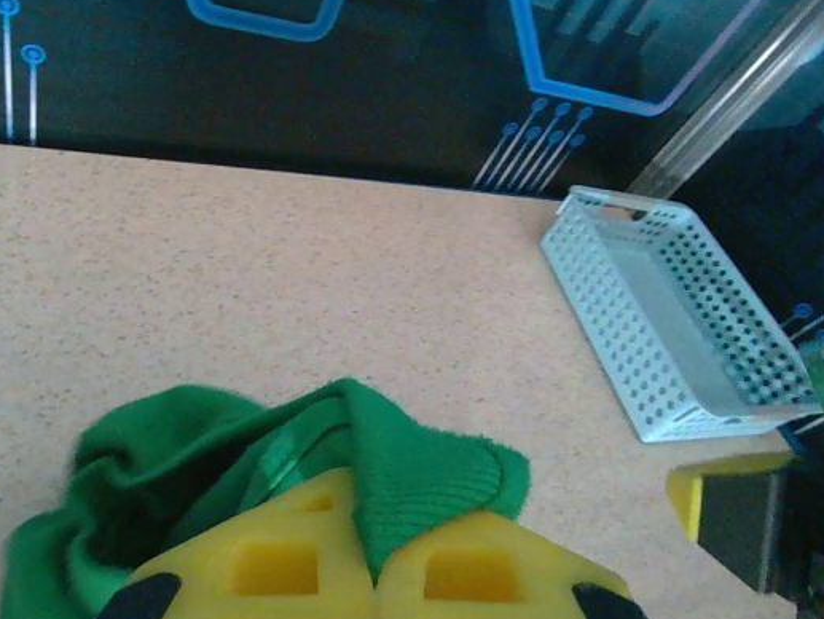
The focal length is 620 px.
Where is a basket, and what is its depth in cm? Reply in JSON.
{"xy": [690, 348], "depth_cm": 73.0}
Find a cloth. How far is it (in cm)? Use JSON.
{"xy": [435, 473], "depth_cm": 7.9}
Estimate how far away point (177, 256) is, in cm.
53.6
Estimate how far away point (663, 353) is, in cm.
57.6
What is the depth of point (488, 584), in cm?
7.1
